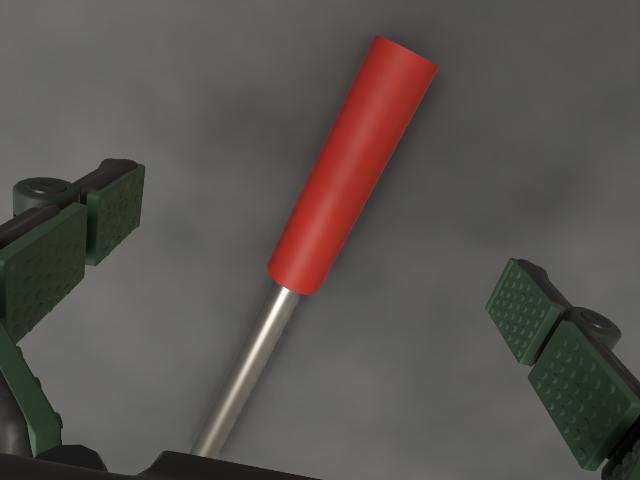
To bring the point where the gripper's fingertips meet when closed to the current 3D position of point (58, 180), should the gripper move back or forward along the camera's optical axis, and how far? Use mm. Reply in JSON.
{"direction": "back", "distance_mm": 42}

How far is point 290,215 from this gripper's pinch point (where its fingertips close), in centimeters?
3.7

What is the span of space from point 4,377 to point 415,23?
18.0cm

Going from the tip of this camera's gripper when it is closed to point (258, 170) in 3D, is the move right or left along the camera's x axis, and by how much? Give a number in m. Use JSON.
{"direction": "left", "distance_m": 0.031}

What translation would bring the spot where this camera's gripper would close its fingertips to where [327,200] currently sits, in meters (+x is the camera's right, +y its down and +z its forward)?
(0.001, -0.017, 0.016)

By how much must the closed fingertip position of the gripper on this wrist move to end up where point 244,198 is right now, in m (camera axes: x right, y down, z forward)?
(-0.039, -0.020, 0.045)

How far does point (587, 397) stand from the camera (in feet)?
0.389

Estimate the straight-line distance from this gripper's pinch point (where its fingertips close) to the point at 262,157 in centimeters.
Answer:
6.0

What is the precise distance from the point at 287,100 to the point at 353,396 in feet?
0.562

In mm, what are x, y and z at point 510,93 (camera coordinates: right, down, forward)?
(82, -63, 193)

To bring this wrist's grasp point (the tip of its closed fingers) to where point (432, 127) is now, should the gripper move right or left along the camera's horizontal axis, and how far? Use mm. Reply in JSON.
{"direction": "right", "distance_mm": 47}

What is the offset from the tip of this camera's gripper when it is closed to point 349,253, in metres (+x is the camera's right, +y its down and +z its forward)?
(0.012, 0.006, 0.056)

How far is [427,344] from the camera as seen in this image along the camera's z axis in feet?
0.814

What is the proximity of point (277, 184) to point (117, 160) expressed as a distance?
77 millimetres

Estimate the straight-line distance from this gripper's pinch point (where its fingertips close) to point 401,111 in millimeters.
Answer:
57

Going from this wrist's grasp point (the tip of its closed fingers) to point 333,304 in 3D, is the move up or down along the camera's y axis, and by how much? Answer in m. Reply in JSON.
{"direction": "down", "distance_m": 0.034}

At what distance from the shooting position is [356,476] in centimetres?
29.3

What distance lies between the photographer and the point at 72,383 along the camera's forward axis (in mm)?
265

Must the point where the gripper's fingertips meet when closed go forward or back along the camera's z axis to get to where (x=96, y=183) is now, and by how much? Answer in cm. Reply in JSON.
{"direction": "back", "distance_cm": 3.7}

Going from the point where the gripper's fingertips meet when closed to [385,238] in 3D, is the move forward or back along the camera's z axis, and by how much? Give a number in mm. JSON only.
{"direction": "forward", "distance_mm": 52}
